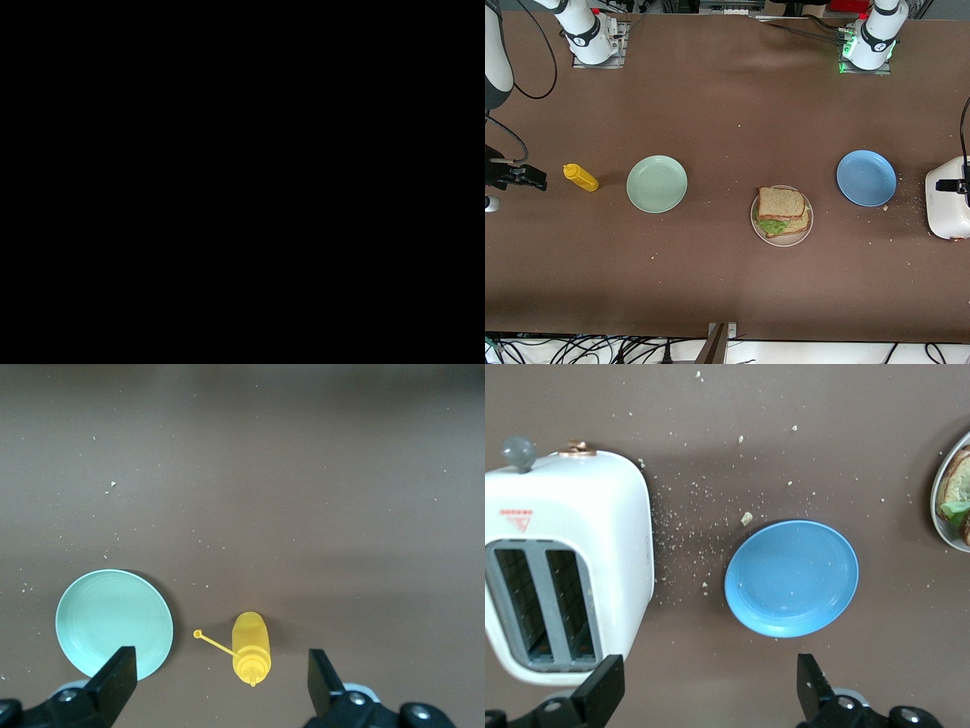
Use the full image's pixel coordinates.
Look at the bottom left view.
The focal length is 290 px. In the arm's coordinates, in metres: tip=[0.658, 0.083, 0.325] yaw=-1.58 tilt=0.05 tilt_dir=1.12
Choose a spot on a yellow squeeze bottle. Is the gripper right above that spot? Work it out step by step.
Yellow squeeze bottle: pixel (251, 648)
Spot straight below the gripper: (245, 564)
Gap right in the picture ≈ 0.012 m
Gap up in the picture ≈ -0.081 m
Picture right, in the arm's axes = (cos(yaw), sin(yaw)) = (cos(-1.58), sin(-1.58)) = (-0.009, -1.000)
Picture up, in the arm's axes = (-sin(yaw), cos(yaw)) = (1.000, -0.009)
Move = gap right · picture right + gap up · picture up = 0.012 · (-0.009, -1.000) + (-0.081) · (1.000, -0.009) = (-0.081, -0.011) m
Goal = tip + move = (0.658, 0.083) + (-0.081, -0.011) = (0.577, 0.072) m
Length of the move = √((-0.081)² + (-0.011)²) = 0.082 m
Lined up (within 0.02 m)? 0.082 ≥ 0.02, so no
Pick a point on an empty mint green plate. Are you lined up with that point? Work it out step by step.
Empty mint green plate: pixel (114, 624)
Spot straight below the gripper: (245, 564)
Gap right in the picture ≈ -0.228 m
Gap up in the picture ≈ -0.102 m
Picture right, in the arm's axes = (cos(yaw), sin(yaw)) = (cos(-1.58), sin(-1.58)) = (-0.009, -1.000)
Picture up, in the arm's axes = (-sin(yaw), cos(yaw)) = (1.000, -0.009)
Move = gap right · picture right + gap up · picture up = -0.228 · (-0.009, -1.000) + (-0.102) · (1.000, -0.009) = (-0.100, 0.229) m
Goal = tip + move = (0.658, 0.083) + (-0.100, 0.229) = (0.558, 0.312) m
Length of the move = √((-0.100)² + 0.229²) = 0.250 m
Lined up (within 0.02 m)? 0.250 ≥ 0.02, so no
